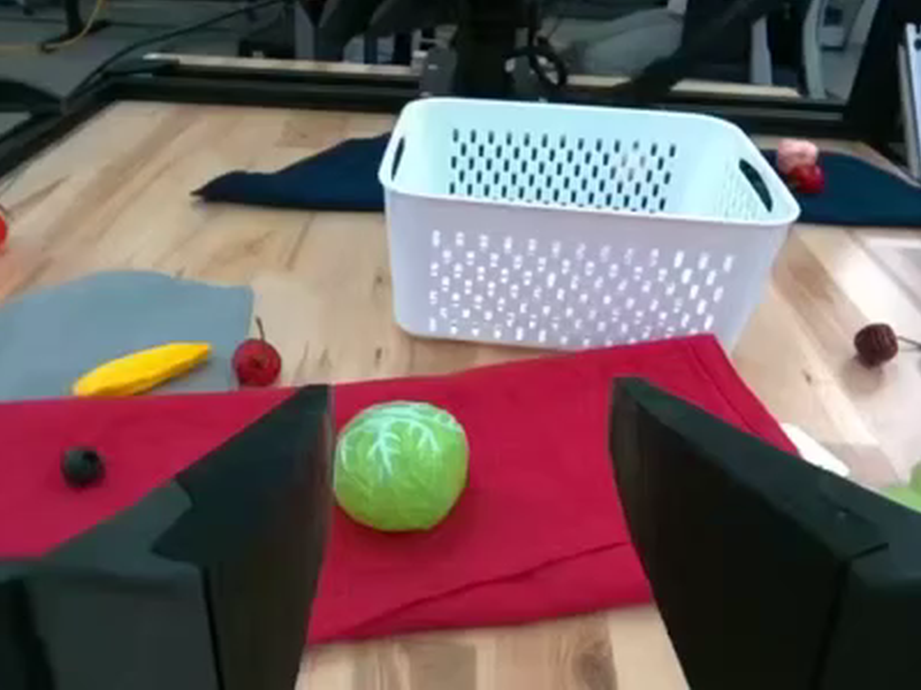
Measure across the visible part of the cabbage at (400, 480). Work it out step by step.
Actual span ~ 4.3 cm
Endpoints: (400, 401), (400, 532)
Span in the image = 532 - 401 = 131 px
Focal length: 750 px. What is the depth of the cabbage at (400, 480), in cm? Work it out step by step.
Distance from the camera = focal length * actual span / span in the image = 750 * 4.3 / 131 = 24.6 cm
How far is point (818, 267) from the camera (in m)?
0.469
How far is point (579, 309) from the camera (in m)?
0.345
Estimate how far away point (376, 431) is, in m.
0.251
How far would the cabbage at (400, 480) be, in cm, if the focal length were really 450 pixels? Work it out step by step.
Distance from the camera = focal length * actual span / span in the image = 450 * 4.3 / 131 = 14.8 cm
